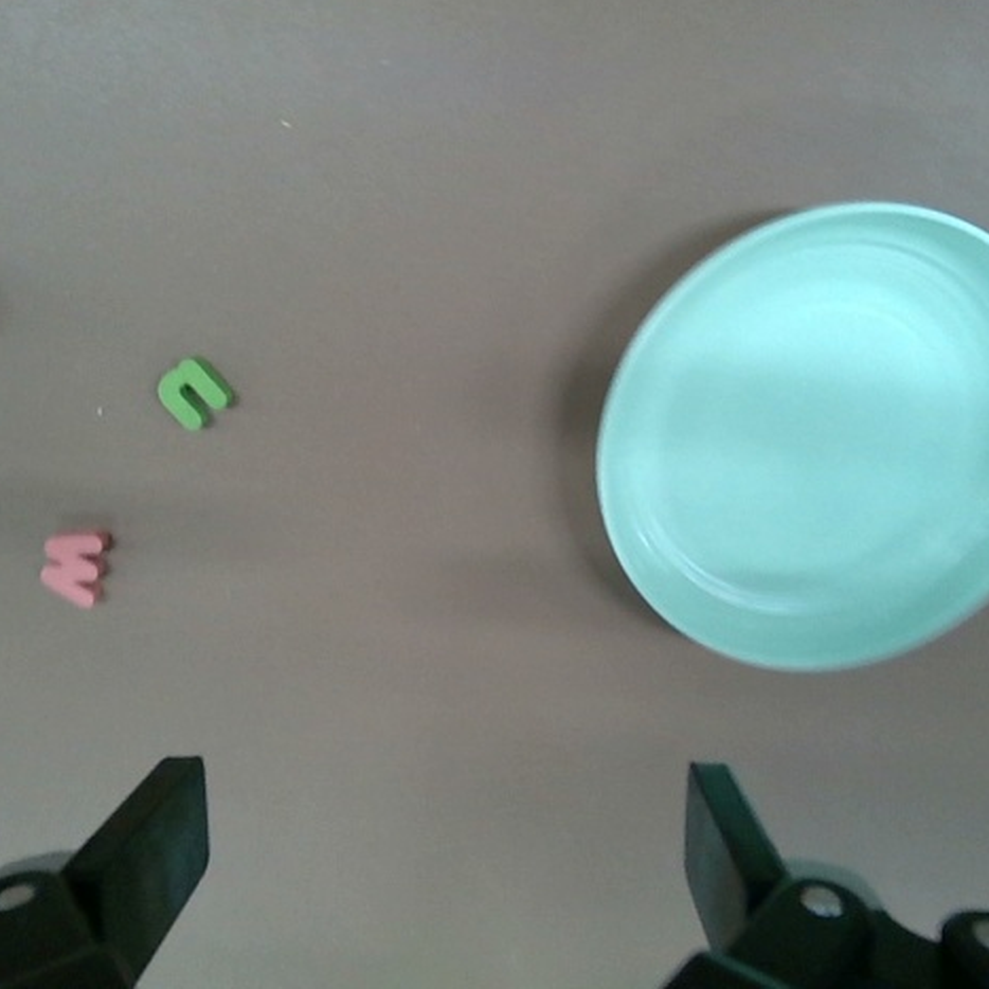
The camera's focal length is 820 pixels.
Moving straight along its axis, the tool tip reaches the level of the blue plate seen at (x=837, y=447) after 20 cm.
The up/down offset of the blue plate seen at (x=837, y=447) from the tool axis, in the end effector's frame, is 5 cm up.
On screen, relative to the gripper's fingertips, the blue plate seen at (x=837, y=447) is higher.
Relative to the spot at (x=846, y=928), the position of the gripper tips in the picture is higher.
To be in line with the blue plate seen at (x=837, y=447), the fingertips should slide 16 cm right.
